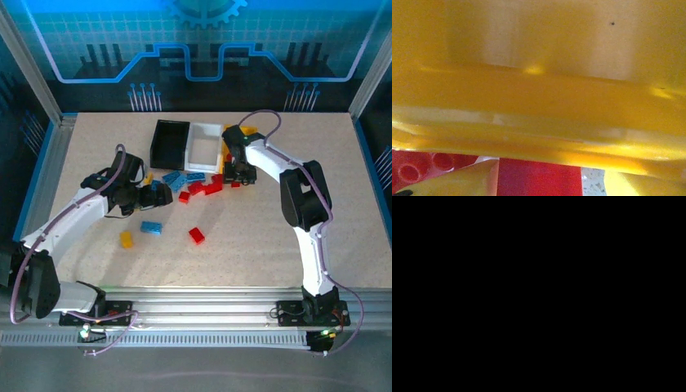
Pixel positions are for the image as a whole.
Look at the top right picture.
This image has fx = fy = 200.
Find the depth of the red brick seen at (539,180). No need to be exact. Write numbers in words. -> Three inches
